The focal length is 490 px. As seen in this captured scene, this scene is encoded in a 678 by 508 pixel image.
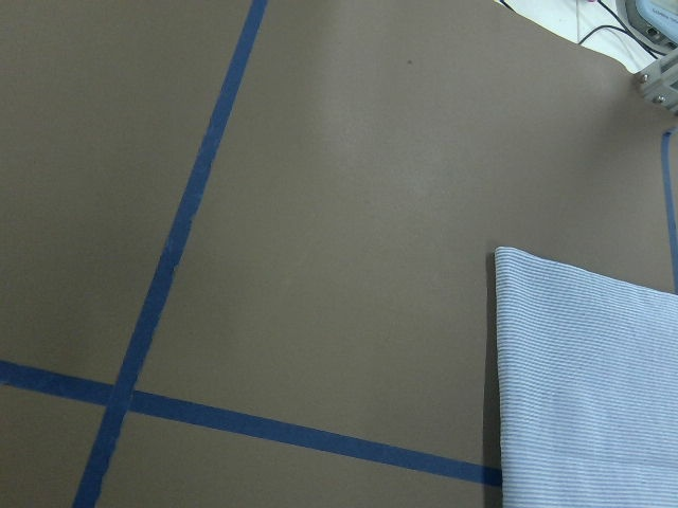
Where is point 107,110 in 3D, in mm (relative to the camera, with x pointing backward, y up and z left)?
(-278, 83, 131)

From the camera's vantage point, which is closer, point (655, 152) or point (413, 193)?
point (413, 193)

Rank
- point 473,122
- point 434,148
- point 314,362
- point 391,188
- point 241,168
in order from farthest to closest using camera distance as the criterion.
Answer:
point 473,122, point 434,148, point 391,188, point 241,168, point 314,362

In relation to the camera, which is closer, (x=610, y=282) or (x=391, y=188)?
(x=391, y=188)

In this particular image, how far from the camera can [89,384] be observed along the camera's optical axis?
231mm

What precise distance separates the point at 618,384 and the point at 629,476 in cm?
6.0

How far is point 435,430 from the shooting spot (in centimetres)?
28.9

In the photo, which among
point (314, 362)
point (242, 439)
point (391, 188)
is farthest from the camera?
point (391, 188)

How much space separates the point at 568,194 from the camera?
1.311ft

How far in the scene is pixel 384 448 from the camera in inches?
10.77

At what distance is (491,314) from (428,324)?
0.166 feet

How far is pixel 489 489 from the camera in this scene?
289 mm

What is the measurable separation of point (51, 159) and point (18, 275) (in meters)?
0.065

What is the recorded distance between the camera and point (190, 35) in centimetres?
31.6

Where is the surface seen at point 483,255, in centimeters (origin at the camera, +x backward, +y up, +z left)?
(-34.6, 0.1, -10.1)

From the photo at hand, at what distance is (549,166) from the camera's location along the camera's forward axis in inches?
15.85

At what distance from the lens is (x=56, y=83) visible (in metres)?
0.273

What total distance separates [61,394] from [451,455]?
0.209 metres

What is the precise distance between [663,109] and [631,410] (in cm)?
32.4

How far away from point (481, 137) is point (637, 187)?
16.5 centimetres

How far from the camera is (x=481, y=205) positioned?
0.361 metres

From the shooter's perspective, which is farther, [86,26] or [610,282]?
[610,282]

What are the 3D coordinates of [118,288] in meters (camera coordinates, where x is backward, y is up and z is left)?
(-0.250, -0.016, 0.112)
